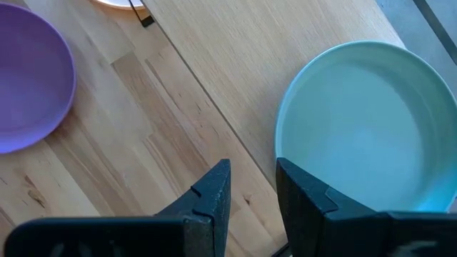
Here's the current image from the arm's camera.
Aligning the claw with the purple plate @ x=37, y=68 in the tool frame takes 11.2 inches left and 0.9 inches up.
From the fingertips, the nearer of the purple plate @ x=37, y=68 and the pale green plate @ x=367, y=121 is the pale green plate.
